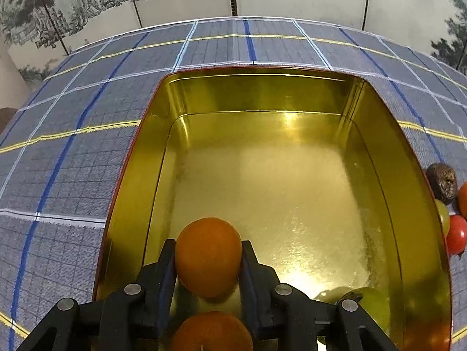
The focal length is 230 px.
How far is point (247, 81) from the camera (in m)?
0.169
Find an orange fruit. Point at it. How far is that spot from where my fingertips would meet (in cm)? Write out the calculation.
Where the fingertips would meet: pixel (205, 246), depth ~ 13.1 cm
Orange fruit: pixel (208, 249), depth ~ 9.7 cm
Ahead = object depth - fingertip depth = 9.7 - 13.1 = -3.4 cm
Right of the fingertips ~ 0.1 cm
Down from the fingertips ~ -0.7 cm
Distance = sqrt(ahead**2 + right**2 + down**2) = sqrt((-3.4)**2 + 0.1**2 + (-0.7)**2) = 3.5 cm
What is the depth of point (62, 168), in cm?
19.8
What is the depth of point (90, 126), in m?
0.226
